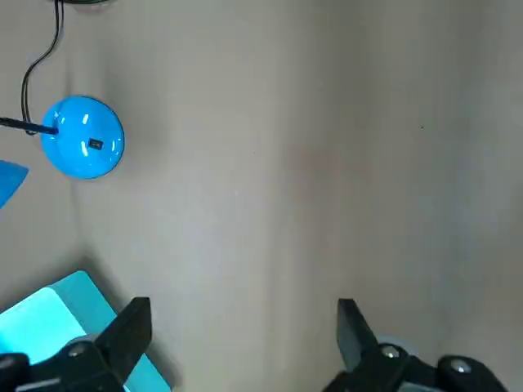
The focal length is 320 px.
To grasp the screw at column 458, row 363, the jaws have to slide right.
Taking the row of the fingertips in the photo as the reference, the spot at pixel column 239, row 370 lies below it.
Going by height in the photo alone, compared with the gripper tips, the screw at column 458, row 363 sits lower.
